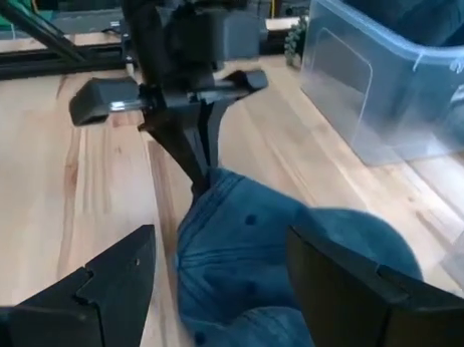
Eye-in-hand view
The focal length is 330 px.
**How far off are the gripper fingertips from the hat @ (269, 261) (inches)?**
Roughly 5.5 inches

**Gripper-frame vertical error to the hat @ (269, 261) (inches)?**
Down 3.2 inches

